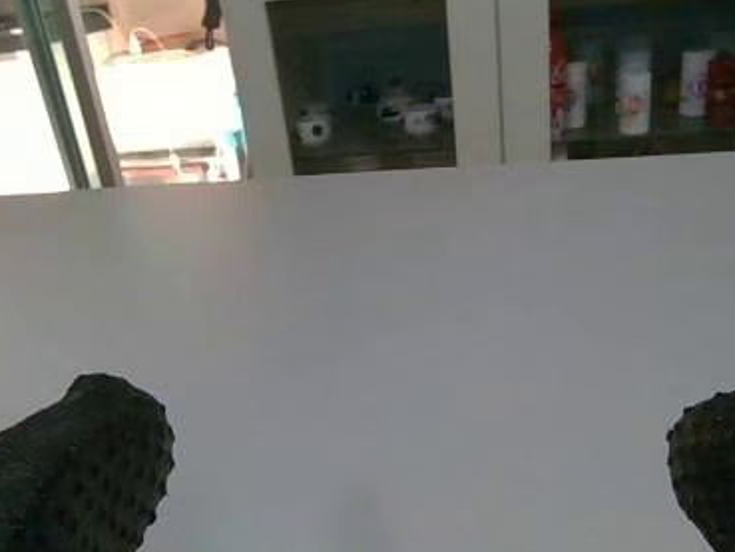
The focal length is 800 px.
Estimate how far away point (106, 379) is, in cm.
9.7
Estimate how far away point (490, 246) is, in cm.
44.8
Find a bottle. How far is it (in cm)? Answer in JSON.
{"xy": [636, 56], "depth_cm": 96.5}
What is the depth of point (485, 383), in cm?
31.6
